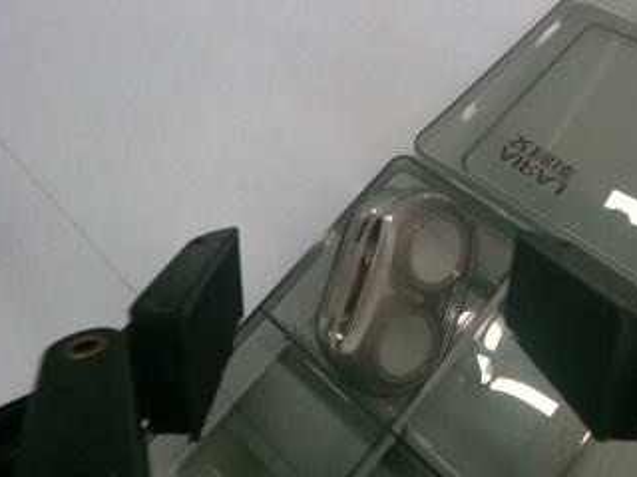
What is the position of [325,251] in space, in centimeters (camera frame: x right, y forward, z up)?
(0.3, 16.9, -0.5)

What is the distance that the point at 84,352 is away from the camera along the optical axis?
6.6 cm

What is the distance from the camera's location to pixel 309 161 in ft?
0.610

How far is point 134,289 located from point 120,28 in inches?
5.85

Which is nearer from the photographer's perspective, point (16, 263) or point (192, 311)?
point (192, 311)

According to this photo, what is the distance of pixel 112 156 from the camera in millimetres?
203

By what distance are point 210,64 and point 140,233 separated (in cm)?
9.2

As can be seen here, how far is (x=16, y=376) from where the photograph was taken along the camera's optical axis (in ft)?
0.559

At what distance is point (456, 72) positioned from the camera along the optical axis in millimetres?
192

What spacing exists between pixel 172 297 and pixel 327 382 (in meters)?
0.093

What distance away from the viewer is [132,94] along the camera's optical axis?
0.708ft

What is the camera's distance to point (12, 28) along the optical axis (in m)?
0.247

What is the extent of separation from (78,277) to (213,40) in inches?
5.16

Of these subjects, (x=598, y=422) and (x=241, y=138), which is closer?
(x=598, y=422)

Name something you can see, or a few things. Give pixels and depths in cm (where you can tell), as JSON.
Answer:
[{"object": "small clear case", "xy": [401, 291]}, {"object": "open organizer box", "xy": [550, 120], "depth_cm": 17.5}]

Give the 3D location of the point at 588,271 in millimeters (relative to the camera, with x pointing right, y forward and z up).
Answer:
(48, 75, -6)

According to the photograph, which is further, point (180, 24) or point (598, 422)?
point (180, 24)

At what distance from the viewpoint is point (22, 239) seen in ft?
0.635
